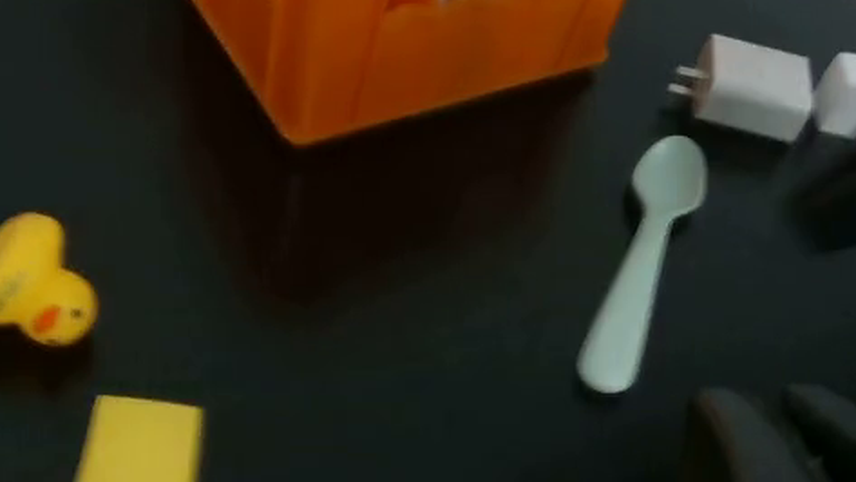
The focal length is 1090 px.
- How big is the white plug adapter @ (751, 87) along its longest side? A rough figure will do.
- roughly 3 inches
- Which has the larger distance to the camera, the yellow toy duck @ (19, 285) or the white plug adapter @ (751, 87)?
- the white plug adapter
